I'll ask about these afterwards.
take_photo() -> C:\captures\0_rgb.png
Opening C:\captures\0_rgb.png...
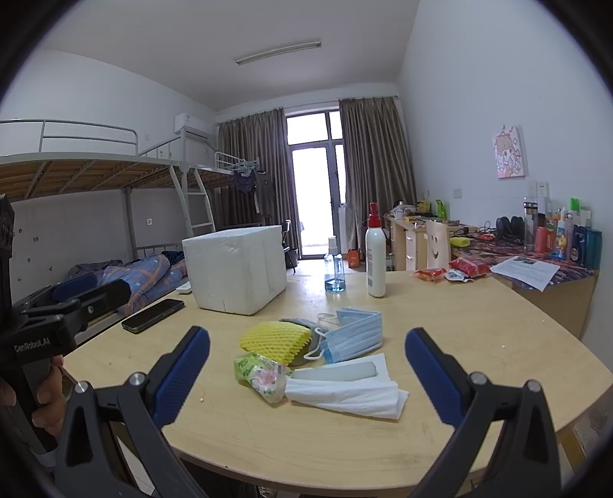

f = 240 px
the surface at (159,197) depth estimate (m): 2.64
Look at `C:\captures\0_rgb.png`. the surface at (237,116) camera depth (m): 3.66
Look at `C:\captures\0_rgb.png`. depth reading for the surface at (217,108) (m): 3.59
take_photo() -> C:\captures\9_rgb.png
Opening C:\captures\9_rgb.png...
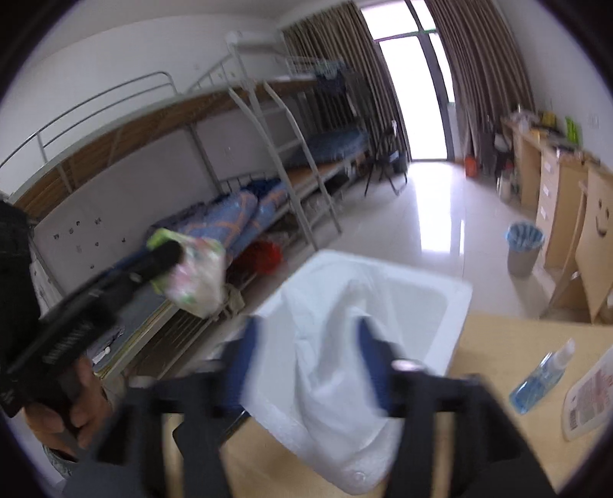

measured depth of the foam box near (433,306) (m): 0.18
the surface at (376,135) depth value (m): 2.97
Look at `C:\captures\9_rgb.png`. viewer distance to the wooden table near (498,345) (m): 0.24
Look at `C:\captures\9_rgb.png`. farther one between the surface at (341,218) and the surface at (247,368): surface at (341,218)
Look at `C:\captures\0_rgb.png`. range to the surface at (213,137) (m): 3.66
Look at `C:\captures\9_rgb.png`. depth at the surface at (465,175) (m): 2.30
